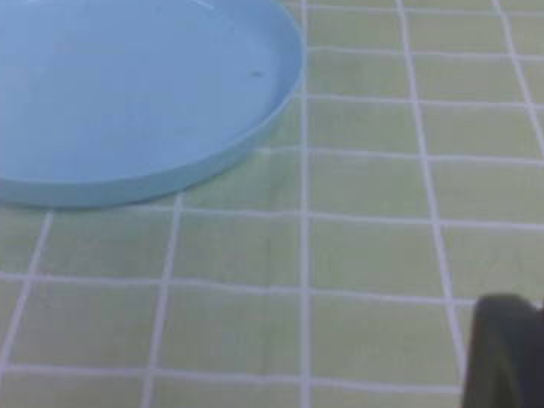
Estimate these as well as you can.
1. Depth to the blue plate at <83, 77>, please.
424 millimetres
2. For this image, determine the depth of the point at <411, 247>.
349 millimetres
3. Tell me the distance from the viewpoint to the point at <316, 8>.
488 millimetres
